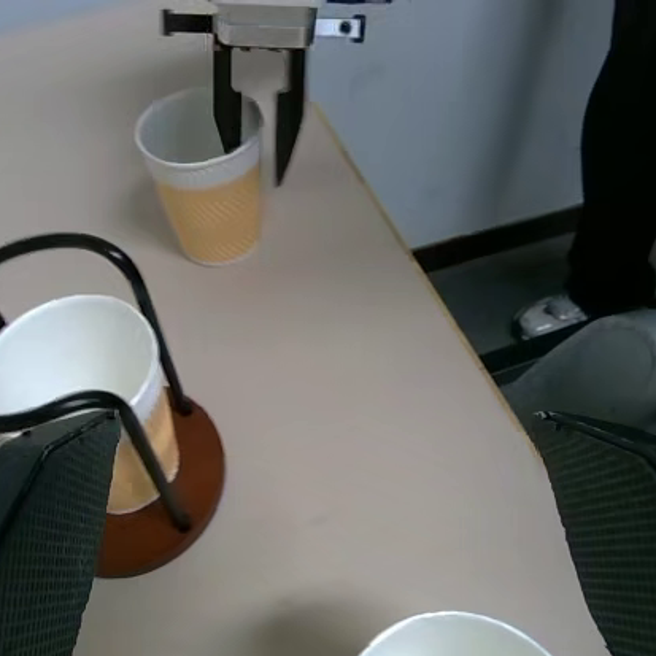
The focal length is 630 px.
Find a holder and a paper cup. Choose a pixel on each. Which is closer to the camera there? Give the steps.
Holder: pixel (148, 539), depth ≈ 28.9 cm
Paper cup: pixel (207, 186), depth ≈ 35.1 cm
Comparison: 28.9 < 35.1
Closer: holder
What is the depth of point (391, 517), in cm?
30.6
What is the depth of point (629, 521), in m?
0.078
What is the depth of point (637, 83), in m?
0.856
